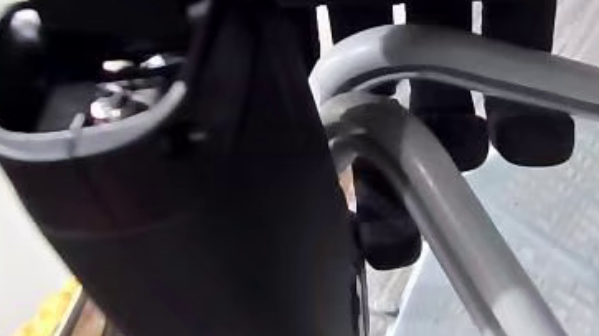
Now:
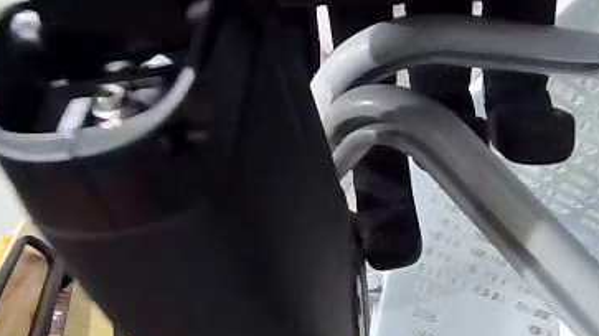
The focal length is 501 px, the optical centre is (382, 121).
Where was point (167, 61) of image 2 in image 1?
on the gripper
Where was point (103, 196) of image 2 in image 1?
on the gripper
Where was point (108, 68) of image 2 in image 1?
on the gripper
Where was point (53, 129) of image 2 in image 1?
on the gripper
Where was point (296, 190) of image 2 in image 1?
on the gripper
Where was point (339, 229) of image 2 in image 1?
on the gripper
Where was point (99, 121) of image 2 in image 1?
on the gripper
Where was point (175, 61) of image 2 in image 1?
on the gripper
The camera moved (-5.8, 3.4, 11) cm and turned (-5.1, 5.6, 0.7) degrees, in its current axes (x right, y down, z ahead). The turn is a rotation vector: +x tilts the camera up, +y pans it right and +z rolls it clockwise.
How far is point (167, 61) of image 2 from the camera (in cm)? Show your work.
Match in image 1: it moves with the camera, so can't triangulate
Depth by eye ~ 5.6 cm
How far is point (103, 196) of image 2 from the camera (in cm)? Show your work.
Match in image 1: it moves with the camera, so can't triangulate
Depth by eye ~ 5.1 cm
